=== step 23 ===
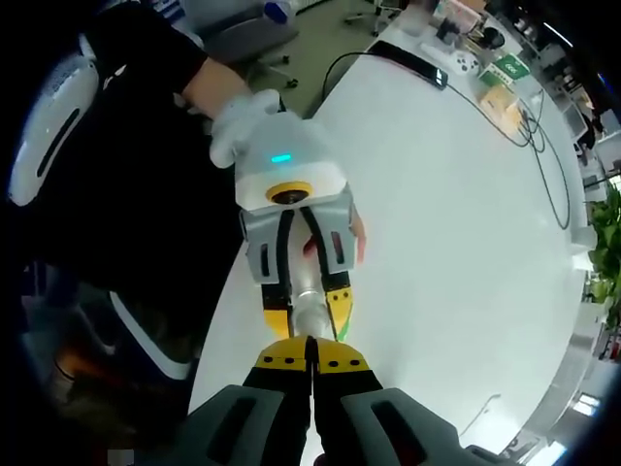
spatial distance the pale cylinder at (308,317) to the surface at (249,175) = 12 cm
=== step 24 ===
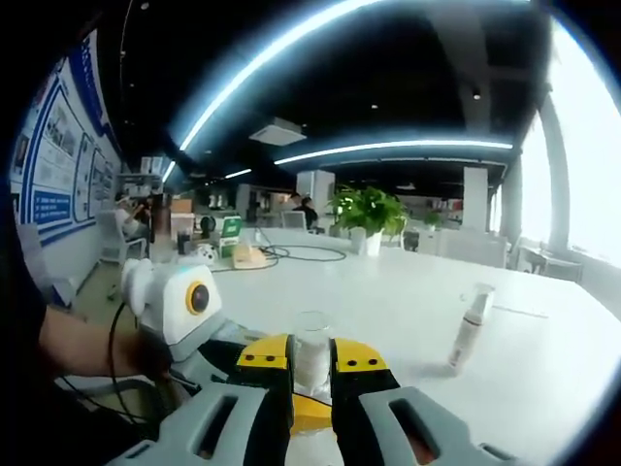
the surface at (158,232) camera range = 53 cm
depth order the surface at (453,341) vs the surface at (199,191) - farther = The surface at (199,191)
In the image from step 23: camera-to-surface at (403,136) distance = 25 cm
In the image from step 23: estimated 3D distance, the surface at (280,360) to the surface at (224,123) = 13 cm
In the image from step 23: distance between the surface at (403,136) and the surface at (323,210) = 19 cm
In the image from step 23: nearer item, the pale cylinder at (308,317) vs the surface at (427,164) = The pale cylinder at (308,317)
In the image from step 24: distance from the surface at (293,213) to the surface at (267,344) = 328 cm
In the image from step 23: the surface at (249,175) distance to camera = 10 cm
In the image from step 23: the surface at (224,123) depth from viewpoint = 10 cm
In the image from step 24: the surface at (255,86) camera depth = 227 cm
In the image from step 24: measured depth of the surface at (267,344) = 9 cm
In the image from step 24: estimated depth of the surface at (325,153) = 431 cm
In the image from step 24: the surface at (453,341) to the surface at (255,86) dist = 331 cm
